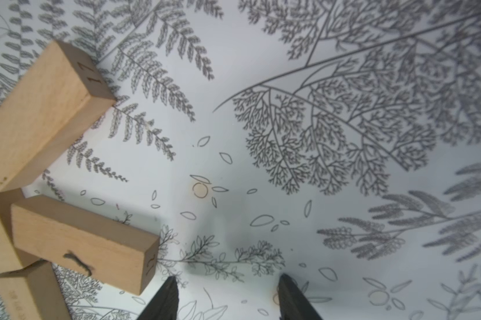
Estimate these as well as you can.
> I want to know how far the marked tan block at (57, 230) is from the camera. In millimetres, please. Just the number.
97
